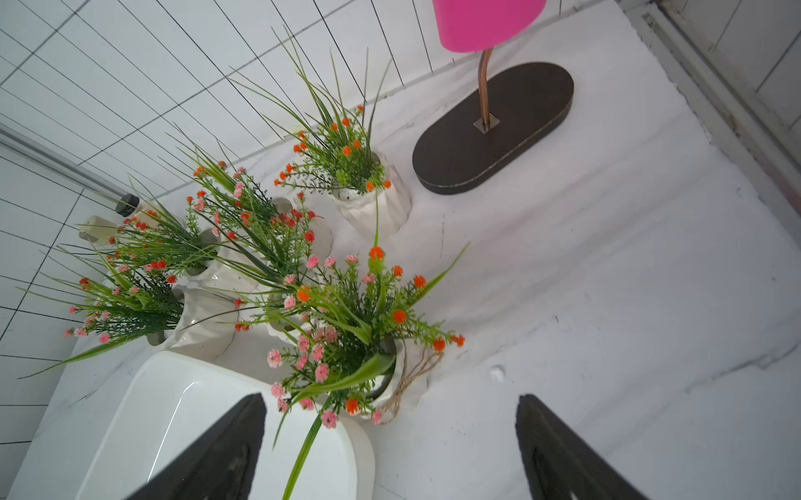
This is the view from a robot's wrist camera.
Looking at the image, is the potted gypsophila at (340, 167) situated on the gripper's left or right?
Left
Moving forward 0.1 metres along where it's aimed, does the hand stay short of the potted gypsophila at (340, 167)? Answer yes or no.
Yes
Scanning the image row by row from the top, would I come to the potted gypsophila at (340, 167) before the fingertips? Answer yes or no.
Yes
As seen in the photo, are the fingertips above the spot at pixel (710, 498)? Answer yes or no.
Yes
